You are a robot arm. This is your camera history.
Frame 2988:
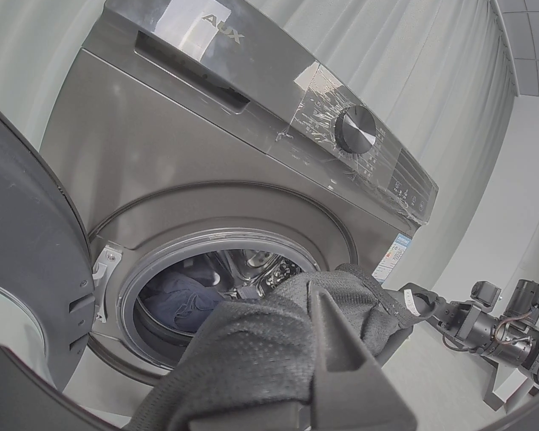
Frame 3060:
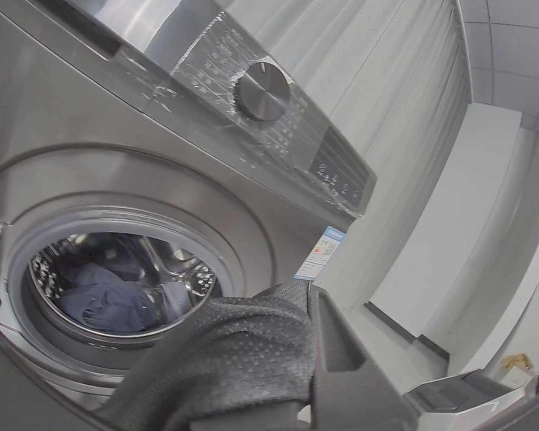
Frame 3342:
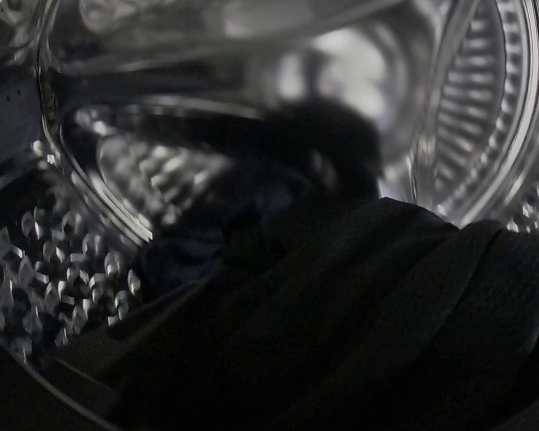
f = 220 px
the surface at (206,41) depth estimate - 0.105 m
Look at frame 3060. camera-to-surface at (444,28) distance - 1.045 m
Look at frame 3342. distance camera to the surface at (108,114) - 0.150 m
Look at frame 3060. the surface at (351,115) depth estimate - 0.903 m
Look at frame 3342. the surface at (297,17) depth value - 0.090 m
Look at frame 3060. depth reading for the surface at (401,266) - 2.151 m
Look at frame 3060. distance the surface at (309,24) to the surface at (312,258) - 0.798 m
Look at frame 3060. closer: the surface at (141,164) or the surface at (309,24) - the surface at (141,164)
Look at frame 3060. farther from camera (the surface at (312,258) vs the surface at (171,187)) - the surface at (312,258)
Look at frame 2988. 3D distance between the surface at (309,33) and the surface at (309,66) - 0.589 m
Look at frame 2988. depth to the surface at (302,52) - 0.192 m
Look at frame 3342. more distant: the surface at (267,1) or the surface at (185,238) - the surface at (185,238)
